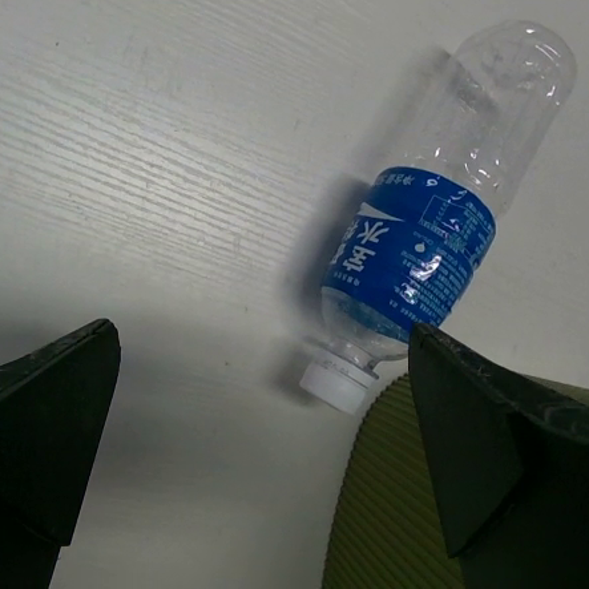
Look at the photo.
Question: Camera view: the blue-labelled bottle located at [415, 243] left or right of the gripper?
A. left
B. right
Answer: B

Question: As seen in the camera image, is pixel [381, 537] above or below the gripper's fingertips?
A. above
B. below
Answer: B

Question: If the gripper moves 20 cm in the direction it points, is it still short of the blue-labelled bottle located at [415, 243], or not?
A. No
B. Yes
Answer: A

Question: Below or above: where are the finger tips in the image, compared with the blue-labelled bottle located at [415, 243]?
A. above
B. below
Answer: B

